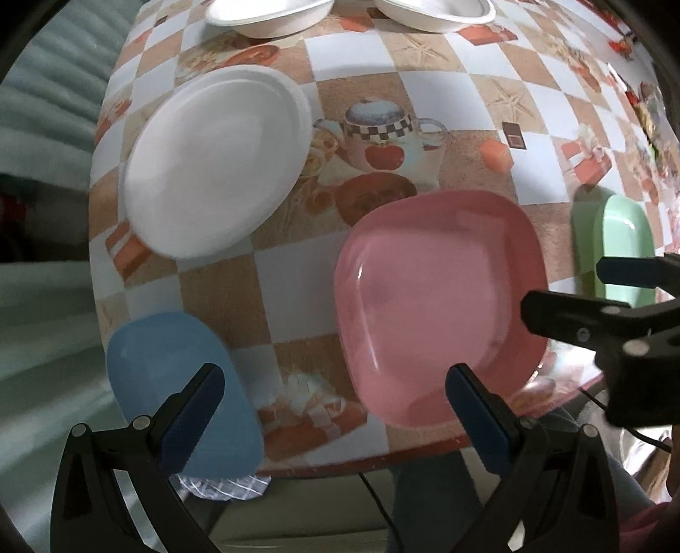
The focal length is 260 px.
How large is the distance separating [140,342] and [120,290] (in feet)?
0.187

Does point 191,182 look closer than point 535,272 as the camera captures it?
No

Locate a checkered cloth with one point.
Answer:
(354,58)

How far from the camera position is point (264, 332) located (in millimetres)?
181

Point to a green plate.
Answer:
(625, 246)

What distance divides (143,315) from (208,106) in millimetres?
194

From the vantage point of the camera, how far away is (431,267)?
171 mm

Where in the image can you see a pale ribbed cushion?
(49, 101)

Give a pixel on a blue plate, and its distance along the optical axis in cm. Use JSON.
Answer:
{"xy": [162, 356], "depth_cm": 18.4}

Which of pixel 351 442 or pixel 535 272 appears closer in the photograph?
pixel 535 272

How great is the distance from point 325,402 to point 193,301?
0.423ft

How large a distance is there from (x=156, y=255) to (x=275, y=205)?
115 mm

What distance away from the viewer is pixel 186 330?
176 millimetres

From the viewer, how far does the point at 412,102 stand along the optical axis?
0.166 metres

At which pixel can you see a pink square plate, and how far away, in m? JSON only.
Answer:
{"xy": [439, 307], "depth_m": 0.172}

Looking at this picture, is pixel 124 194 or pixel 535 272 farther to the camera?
pixel 124 194

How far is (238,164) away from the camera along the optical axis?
6.97 inches

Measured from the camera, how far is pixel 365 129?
170mm

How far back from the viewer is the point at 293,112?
173 mm

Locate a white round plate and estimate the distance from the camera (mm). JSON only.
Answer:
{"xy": [216, 160], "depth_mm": 178}

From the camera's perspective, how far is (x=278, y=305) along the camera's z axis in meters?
0.179

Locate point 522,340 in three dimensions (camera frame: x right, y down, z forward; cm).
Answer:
(13.7, 4.6, 15.9)

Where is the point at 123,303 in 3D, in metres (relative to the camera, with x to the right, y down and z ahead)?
(-0.206, 0.022, 0.188)
